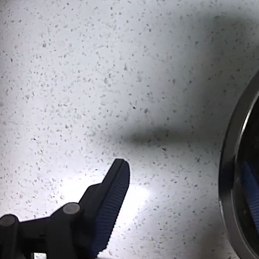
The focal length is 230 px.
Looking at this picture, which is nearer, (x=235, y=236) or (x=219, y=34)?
(x=235, y=236)

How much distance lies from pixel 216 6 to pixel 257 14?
36 mm

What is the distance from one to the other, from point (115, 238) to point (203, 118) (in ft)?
0.376

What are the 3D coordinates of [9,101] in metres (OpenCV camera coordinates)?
(-0.104, -0.020, 0.179)

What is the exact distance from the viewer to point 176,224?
6.39 inches

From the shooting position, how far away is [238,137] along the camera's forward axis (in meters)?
0.109

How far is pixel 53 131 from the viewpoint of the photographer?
0.173 m

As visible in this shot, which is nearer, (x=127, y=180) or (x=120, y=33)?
(x=127, y=180)

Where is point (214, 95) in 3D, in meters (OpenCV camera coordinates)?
(0.060, -0.024, 0.156)

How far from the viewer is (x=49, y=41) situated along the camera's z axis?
17.3 cm

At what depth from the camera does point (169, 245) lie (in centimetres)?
16.3

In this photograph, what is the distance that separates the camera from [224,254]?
15.6cm

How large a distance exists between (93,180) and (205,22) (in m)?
0.145

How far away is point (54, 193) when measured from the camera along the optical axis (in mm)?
174

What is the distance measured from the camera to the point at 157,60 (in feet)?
0.530

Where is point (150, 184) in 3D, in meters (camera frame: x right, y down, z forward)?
(0.014, 0.040, 0.164)

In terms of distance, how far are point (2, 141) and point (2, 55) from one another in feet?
0.242

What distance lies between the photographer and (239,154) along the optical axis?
0.113m

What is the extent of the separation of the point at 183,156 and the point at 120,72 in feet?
0.245

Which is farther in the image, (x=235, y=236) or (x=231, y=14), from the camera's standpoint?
(x=231, y=14)

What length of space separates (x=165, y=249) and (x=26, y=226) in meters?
0.118
